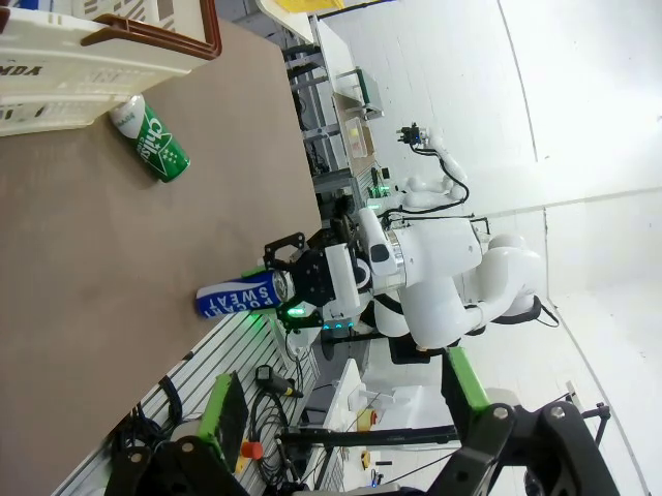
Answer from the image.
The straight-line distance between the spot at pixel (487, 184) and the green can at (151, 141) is 368.8 centimeters.
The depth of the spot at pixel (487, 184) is 357.2 centimeters.
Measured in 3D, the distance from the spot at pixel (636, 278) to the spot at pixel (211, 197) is 477.2 centimeters.
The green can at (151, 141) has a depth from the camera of 46.7 centimeters.
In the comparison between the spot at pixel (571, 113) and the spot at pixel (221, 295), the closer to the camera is the spot at pixel (221, 295).
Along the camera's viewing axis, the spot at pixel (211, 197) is 73.4 centimeters out.
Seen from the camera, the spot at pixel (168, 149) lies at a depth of 49.4 centimeters.
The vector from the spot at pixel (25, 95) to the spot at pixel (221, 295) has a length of 40.8 centimeters.
